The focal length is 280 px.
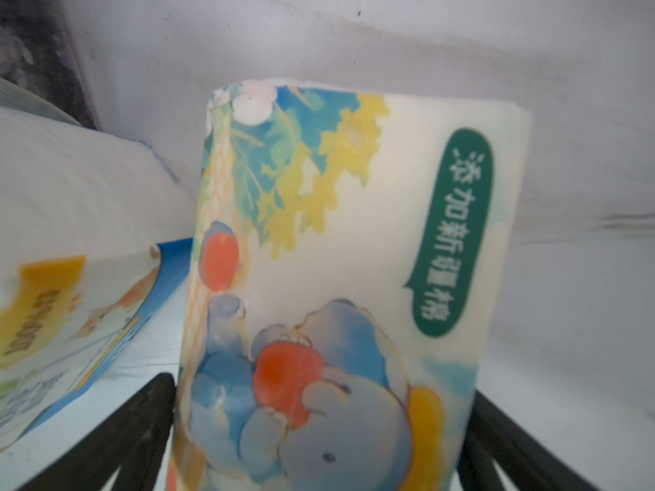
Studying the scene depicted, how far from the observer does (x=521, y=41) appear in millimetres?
109

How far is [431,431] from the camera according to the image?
0.226 feet

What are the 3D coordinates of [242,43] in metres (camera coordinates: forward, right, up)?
(0.123, -0.040, 0.089)

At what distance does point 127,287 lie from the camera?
3.69 inches

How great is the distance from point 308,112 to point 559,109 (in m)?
0.107

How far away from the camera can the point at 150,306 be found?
0.412 feet

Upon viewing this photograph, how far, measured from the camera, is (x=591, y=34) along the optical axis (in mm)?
107

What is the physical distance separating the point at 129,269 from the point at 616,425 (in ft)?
0.634

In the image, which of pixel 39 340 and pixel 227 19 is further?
pixel 227 19

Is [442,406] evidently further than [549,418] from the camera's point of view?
No

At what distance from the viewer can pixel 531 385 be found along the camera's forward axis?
4.90 inches

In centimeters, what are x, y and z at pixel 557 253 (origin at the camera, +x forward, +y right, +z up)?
(11.7, 9.1, -0.3)

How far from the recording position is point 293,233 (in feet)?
0.213

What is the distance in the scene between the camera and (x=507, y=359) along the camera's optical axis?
4.91 inches

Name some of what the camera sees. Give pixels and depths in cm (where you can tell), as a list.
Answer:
- cartoon elephant [348,434]
- blue-and-white pack [28,298]: 6.0 cm

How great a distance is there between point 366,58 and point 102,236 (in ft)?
0.388

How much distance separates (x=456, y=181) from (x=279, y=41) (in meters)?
0.106
